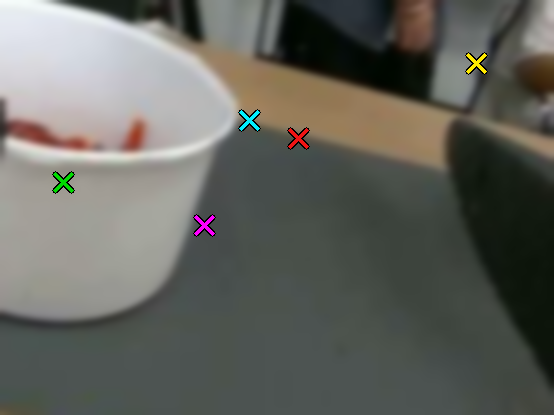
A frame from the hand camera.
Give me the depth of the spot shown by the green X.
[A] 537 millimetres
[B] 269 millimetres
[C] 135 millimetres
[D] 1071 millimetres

B

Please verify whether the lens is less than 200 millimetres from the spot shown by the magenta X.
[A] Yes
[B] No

B

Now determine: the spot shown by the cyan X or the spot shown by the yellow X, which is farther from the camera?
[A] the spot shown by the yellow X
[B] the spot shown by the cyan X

A

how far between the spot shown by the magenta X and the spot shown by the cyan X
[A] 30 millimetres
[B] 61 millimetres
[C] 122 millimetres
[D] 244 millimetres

D

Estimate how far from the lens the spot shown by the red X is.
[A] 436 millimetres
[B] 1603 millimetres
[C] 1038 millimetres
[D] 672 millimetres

D

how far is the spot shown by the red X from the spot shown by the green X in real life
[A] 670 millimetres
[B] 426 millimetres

B

